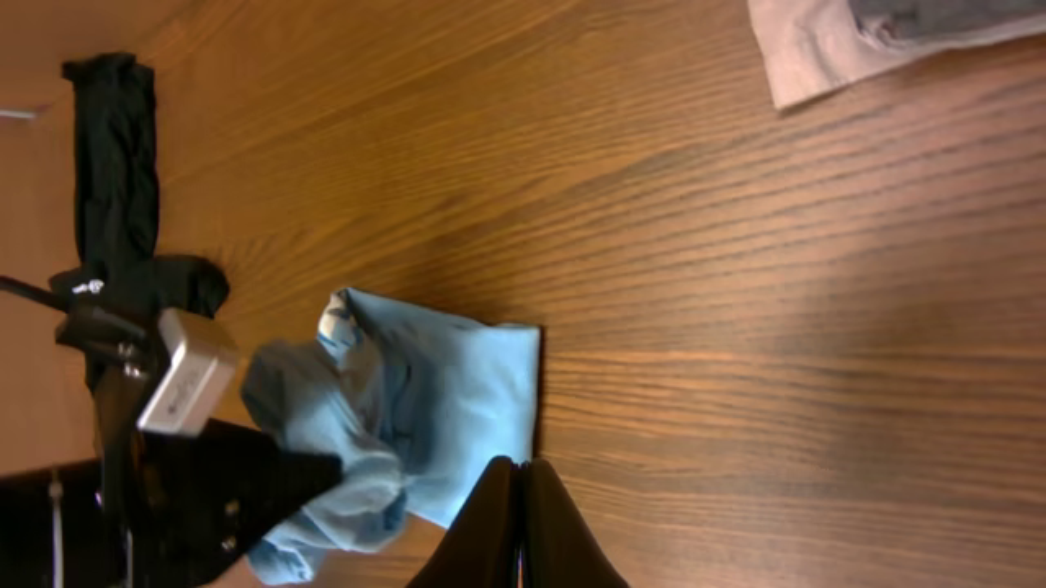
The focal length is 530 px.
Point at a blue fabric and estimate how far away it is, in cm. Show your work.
Position in the image: (404, 394)
Edges: (388, 299), (397, 534)
Size in pixels = √((397 − 388)² + (534 − 299)²) = 235 px
Real size ≈ 17.8 cm
Depth = focal length × real size / size in pixels = 530 × 17.8 / 235 = 40.1 cm
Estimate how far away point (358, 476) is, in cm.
30.0
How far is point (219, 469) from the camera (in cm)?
23.9
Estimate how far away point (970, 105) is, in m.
0.24
